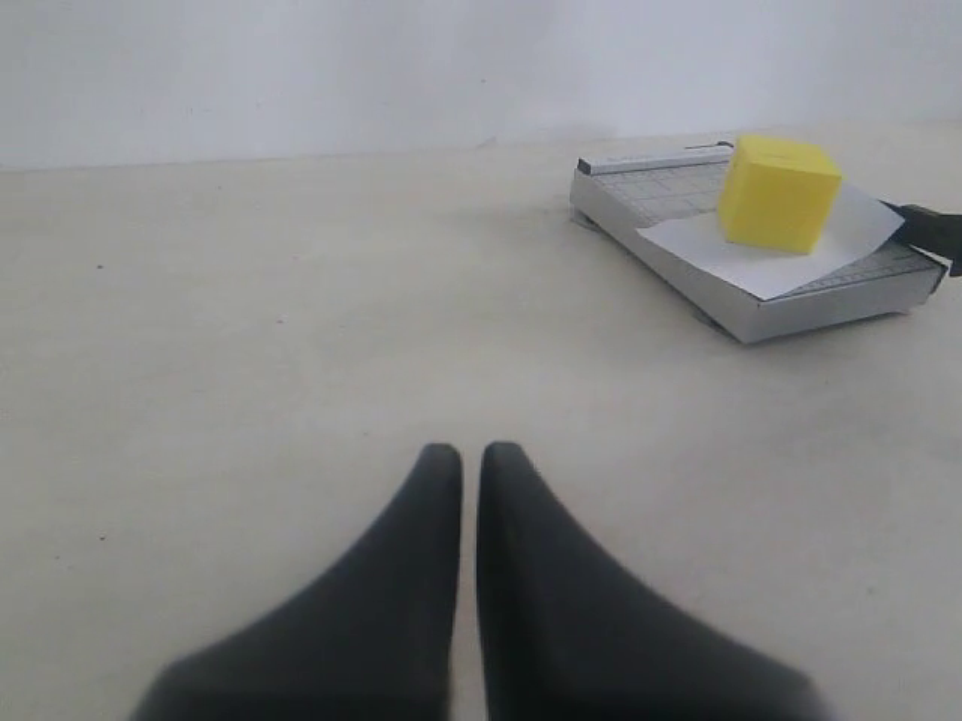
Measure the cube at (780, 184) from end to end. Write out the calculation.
True size ≈ 8.0 cm
Opposite edges: (768, 246), (790, 140)
Size in pixels = √((790 - 768)² + (246 - 140)²) = 108 px
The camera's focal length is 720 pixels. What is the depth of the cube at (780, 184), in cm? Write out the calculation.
Distance = focal length × true size / size in pixels = 720 × 8.0 / 108 = 53.3 cm
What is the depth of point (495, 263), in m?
0.54
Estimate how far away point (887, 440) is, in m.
0.42
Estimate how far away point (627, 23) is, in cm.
71.8
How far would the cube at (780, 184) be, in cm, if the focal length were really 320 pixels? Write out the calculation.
Distance = focal length × true size / size in pixels = 320 × 8.0 / 108 = 23.7 cm
